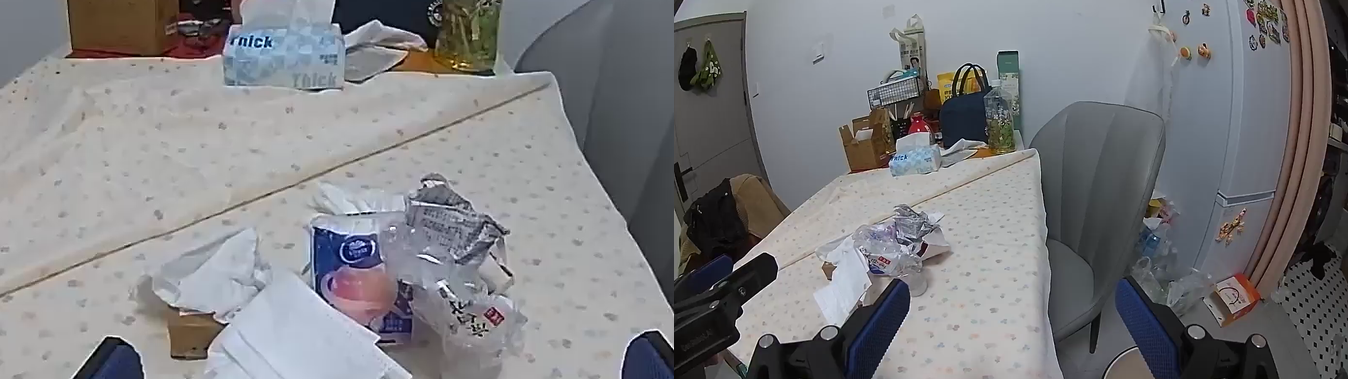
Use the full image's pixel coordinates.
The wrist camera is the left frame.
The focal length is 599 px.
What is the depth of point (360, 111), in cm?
60.5
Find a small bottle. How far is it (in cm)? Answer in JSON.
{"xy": [467, 317], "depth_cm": 25.0}
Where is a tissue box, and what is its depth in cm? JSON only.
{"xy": [284, 51], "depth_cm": 64.3}
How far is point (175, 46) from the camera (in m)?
0.806
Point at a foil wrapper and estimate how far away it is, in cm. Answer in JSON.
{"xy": [445, 220], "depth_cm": 33.9}
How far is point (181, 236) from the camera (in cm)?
41.0
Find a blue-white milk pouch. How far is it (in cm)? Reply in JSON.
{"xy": [357, 282], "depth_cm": 32.4}
